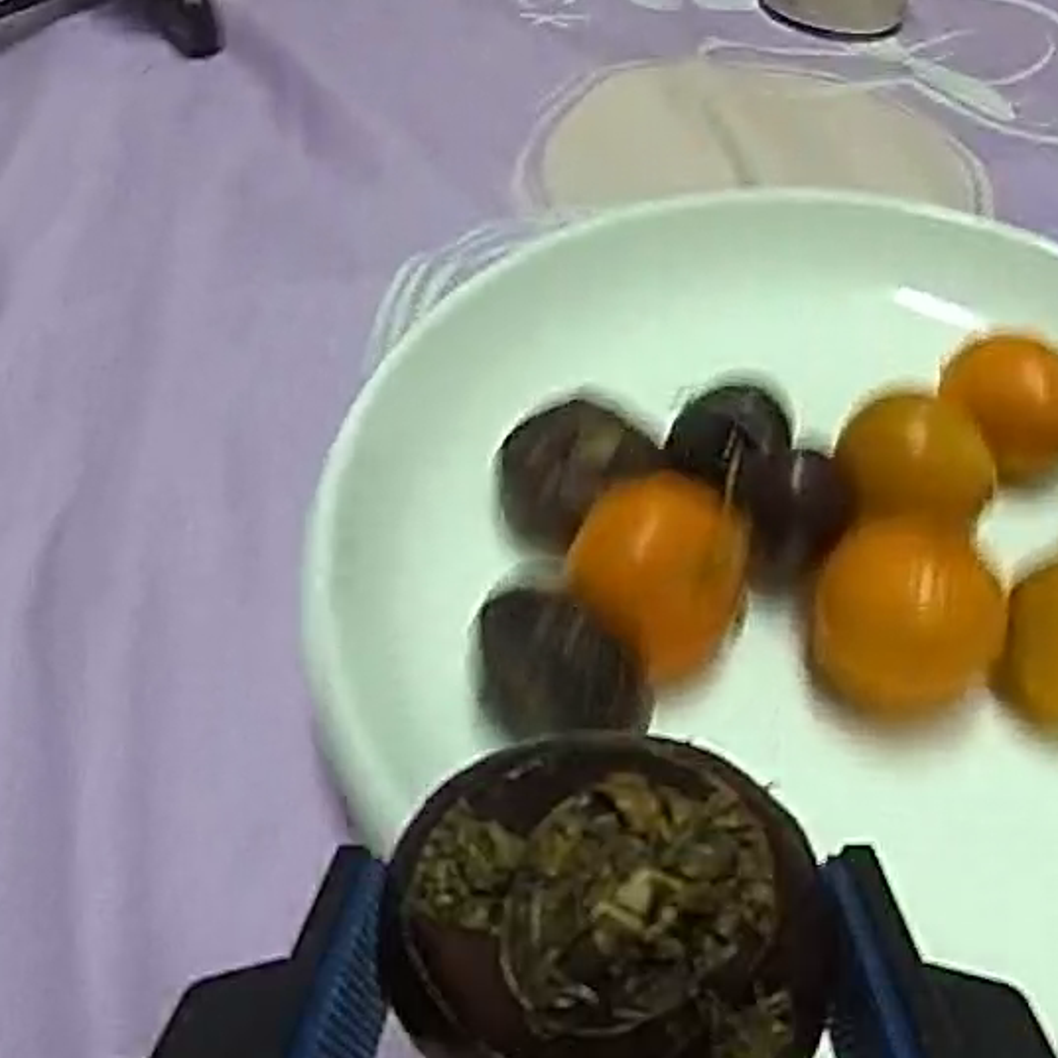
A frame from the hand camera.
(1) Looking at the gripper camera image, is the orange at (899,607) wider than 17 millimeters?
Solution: Yes
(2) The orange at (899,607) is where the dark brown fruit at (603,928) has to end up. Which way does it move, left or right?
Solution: right
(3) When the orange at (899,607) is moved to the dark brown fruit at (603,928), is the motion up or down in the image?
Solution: down
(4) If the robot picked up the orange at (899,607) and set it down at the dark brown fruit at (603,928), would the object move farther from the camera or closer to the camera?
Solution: closer
